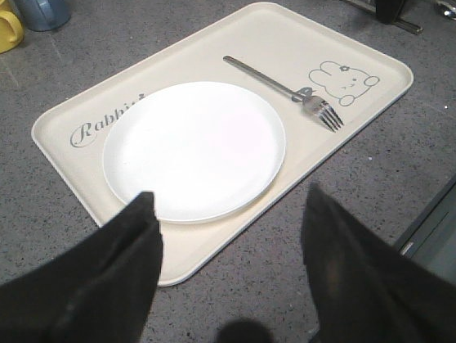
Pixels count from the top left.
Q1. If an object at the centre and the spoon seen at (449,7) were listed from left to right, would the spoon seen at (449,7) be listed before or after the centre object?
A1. after

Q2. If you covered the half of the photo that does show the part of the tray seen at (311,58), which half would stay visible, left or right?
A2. left

